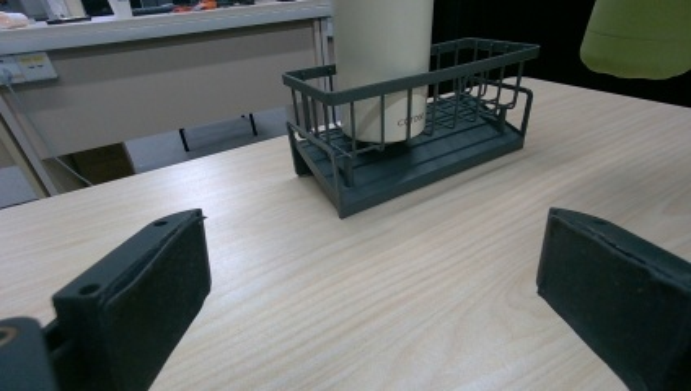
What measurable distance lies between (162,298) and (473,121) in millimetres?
372

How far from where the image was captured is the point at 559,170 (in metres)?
0.336

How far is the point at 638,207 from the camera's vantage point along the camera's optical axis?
0.913 feet

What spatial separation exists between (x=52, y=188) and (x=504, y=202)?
1649mm

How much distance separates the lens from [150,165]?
6.408 ft

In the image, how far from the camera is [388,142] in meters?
0.299

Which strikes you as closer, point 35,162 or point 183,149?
point 35,162

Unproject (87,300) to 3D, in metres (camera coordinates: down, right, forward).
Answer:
(0.017, -0.041, 0.056)

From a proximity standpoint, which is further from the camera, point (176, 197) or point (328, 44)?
point (328, 44)

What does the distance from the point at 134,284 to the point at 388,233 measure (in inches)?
8.61

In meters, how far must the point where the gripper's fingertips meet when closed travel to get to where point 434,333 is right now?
0.113

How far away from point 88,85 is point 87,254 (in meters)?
1.298

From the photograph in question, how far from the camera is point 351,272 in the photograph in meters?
0.237

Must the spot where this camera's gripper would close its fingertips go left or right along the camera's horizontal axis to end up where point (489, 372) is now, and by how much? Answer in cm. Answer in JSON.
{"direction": "right", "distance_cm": 6.1}

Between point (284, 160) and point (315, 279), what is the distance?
197mm

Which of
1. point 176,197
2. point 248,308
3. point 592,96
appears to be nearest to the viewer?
point 248,308

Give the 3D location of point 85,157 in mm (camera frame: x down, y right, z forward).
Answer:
(-173, -1193, 1618)

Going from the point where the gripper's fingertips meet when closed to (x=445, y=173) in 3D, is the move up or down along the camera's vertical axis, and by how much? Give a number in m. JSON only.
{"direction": "up", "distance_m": 0.027}

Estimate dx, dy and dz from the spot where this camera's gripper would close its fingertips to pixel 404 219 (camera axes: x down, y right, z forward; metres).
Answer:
(0.013, 0.039, 0.173)

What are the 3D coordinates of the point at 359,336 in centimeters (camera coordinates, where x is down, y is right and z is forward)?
(7.8, 0.9, 19.4)

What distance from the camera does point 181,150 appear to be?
2111mm

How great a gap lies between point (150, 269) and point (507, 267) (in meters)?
0.220

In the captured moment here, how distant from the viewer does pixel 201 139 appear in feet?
7.372

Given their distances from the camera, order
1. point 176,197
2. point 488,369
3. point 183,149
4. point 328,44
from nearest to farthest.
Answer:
1. point 488,369
2. point 176,197
3. point 328,44
4. point 183,149

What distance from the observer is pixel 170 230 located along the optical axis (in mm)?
80

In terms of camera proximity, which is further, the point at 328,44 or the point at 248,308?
the point at 328,44

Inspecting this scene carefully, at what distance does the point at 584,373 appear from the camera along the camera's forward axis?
168 millimetres
